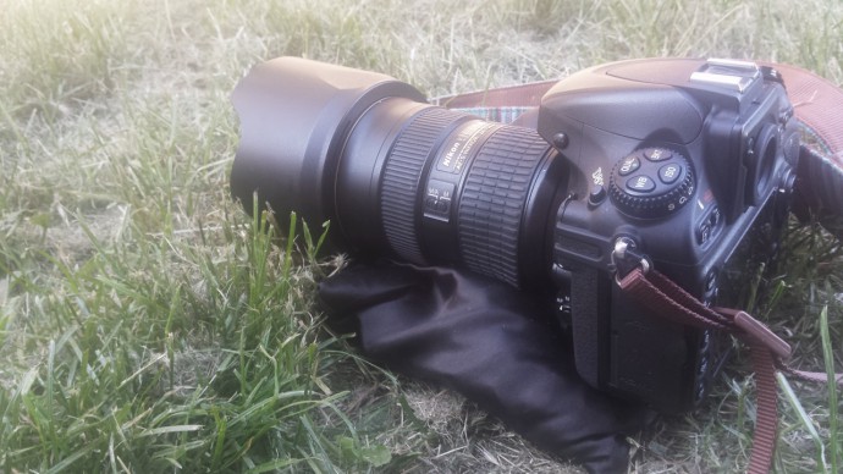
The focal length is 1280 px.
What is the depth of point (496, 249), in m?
0.602
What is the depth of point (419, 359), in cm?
63.1
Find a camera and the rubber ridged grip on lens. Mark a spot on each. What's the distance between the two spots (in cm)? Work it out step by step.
Camera: at (544, 194), depth ≈ 58.7 cm
Rubber ridged grip on lens: at (499, 200), depth ≈ 59.7 cm
Difference in the image plane ≈ 2.0 cm
Depth difference = 59.7 - 58.7 = 1.0 cm
Distance = sqrt(difference in the image plane^2 + depth difference^2) = sqrt(2.0^2 + 1.0^2) = 2.2 cm
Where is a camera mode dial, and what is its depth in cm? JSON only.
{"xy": [651, 182], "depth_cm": 52.0}
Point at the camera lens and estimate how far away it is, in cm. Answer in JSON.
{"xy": [397, 170], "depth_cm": 63.6}
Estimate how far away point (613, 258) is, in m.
0.528
